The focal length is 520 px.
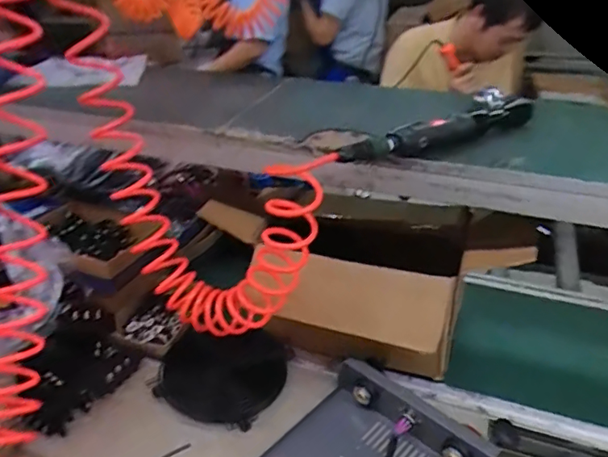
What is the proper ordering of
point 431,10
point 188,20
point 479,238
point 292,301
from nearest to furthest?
point 292,301 < point 479,238 < point 188,20 < point 431,10

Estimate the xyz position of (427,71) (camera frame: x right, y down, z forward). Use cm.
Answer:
(36.9, -46.7, 154.1)

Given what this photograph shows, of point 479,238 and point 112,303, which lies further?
point 112,303

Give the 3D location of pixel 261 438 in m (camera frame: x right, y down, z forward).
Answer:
(-0.063, 0.315, 0.775)

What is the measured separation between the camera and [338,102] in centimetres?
97.0

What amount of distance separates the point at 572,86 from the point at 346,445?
1.782 meters

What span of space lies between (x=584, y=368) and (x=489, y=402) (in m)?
0.225

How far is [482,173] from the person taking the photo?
0.650 m

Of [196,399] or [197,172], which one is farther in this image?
[197,172]

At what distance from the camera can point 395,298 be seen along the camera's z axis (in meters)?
0.755

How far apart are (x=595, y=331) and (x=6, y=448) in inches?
38.25

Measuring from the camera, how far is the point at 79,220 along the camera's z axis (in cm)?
115.4

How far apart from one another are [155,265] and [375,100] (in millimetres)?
528

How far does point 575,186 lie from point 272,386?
1.811ft

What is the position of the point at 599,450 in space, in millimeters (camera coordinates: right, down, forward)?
(438, 328, 766)

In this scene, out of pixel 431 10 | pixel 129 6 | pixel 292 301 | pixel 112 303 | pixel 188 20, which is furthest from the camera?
pixel 431 10

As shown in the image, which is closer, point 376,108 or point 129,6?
point 376,108

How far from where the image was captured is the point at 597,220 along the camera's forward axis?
627 millimetres

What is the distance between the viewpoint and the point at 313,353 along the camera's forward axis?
0.920 meters

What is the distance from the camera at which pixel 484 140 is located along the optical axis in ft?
2.376

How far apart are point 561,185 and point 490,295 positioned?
0.448 meters

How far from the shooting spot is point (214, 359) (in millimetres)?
882

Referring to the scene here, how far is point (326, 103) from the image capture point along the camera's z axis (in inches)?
37.53
